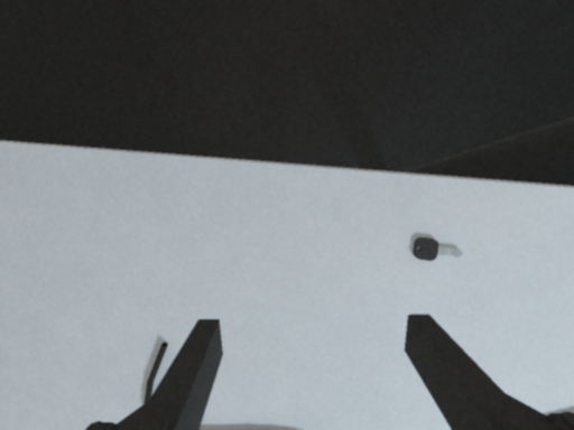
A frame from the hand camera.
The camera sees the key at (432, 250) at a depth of 0.216 metres.
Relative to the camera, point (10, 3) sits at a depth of 1.263 metres.
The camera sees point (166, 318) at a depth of 0.250 metres.
